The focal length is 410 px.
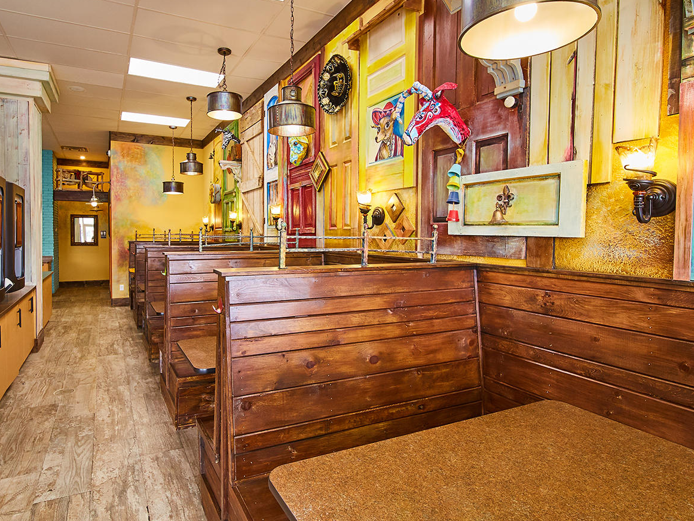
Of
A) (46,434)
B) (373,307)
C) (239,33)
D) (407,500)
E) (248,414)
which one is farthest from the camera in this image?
(239,33)

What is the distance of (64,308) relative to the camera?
7.68m

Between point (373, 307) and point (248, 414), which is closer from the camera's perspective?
point (248, 414)

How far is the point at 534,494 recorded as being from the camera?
3.92ft

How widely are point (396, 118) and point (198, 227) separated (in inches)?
290

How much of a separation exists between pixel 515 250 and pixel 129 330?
587 cm

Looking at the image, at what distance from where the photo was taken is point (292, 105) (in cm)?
342

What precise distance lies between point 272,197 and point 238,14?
8.08 feet

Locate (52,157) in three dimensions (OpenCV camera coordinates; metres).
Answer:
(-7.56, -2.65, 9.40)

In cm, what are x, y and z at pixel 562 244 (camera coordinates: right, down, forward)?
(111, -9, 235)

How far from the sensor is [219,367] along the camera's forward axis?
177 centimetres

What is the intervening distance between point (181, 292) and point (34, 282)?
322cm

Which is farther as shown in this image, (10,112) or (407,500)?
(10,112)

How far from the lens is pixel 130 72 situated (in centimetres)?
535

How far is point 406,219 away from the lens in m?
3.50

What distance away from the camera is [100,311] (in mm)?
7468

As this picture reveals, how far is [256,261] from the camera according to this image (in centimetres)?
343

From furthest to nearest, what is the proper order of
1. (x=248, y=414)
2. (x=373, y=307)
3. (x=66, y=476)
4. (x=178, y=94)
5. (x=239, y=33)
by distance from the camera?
(x=178, y=94) → (x=239, y=33) → (x=66, y=476) → (x=373, y=307) → (x=248, y=414)

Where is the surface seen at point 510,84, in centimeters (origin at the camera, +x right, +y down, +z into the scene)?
(94, -106, 256)

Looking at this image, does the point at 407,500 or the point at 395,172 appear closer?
the point at 407,500

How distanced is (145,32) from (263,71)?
5.85 feet

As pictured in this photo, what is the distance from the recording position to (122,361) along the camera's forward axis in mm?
4639

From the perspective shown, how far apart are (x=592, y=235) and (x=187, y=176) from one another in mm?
9250
